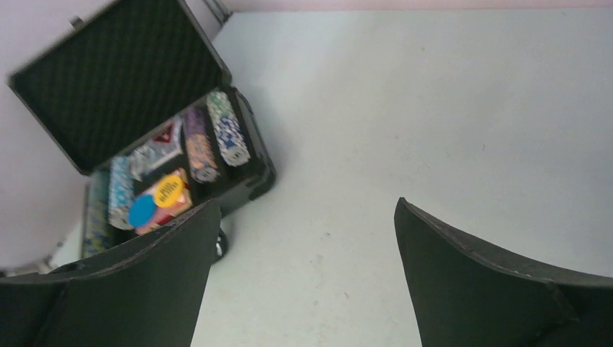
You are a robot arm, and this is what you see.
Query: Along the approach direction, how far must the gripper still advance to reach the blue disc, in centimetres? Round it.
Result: 17
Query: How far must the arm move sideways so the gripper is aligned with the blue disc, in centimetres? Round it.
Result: left: 24
